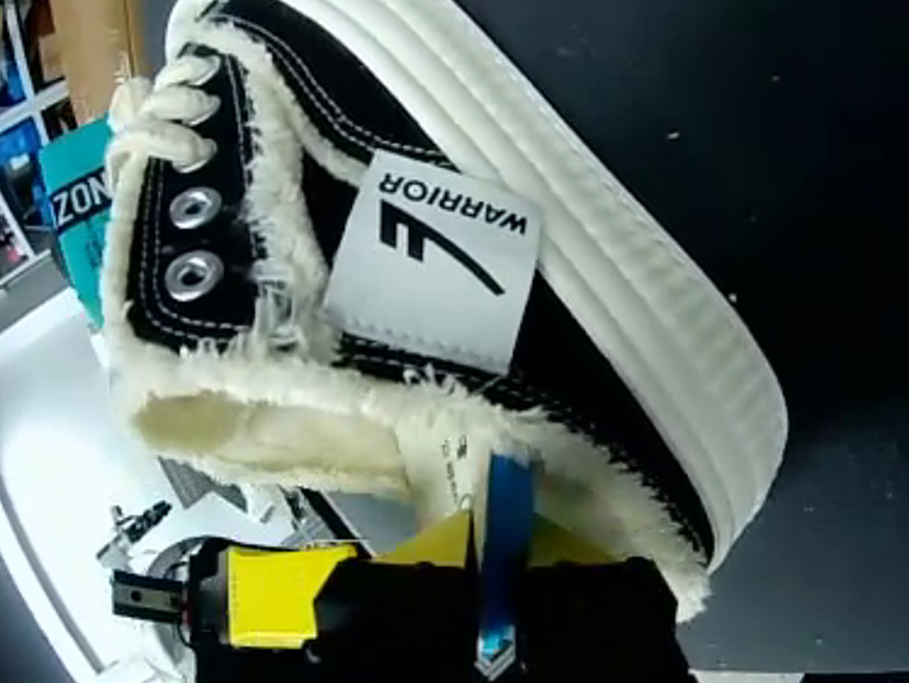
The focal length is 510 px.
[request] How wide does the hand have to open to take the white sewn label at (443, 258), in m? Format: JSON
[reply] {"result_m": 0.04}
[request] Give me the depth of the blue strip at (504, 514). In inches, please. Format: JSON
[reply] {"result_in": 4}
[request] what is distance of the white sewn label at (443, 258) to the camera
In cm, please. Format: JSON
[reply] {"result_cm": 9}
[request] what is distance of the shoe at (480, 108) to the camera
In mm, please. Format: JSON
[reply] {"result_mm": 105}
